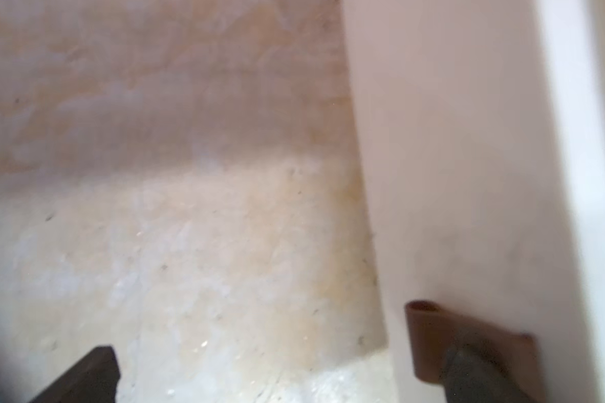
**fingers to the brown tab handle @ (473, 343) how far
Round it. Say it as you would aloud.**
Five centimetres

